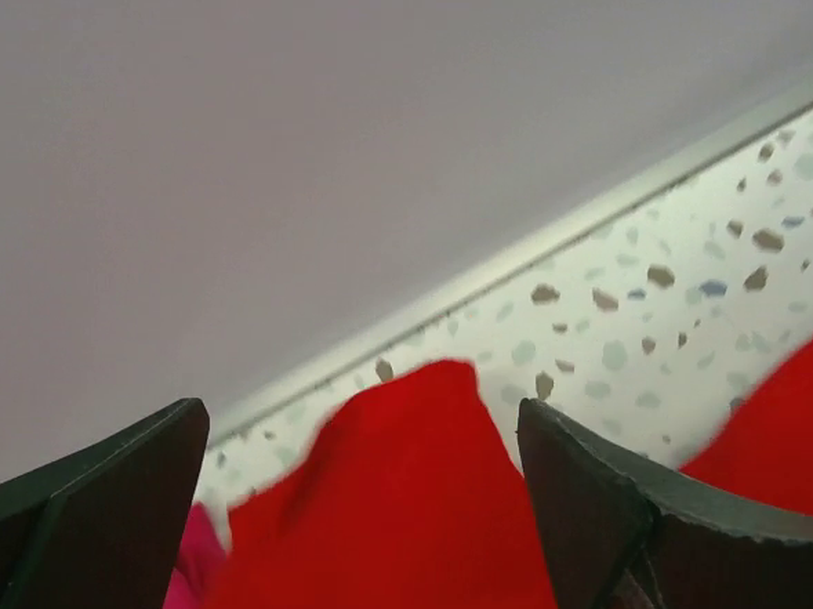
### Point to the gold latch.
Gold latch not visible.

### Where in the image can you see a magenta shirt?
(188, 580)

